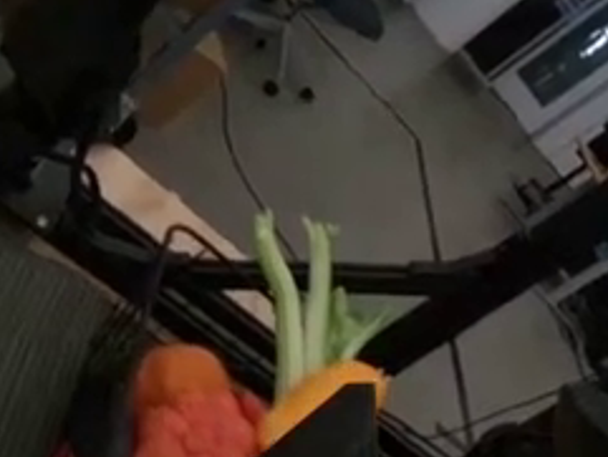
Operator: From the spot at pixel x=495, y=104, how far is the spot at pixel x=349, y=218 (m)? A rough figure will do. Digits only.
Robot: 2.3
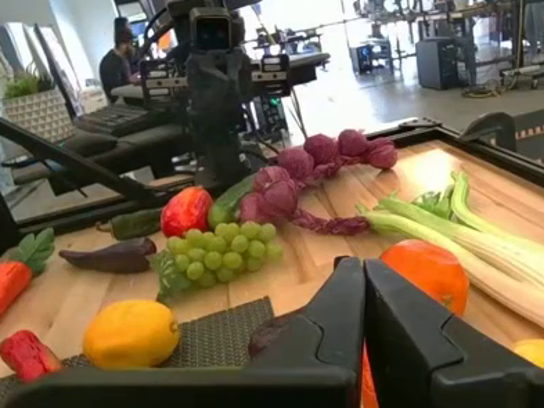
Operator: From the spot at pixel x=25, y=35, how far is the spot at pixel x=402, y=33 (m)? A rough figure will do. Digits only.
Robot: 3.6
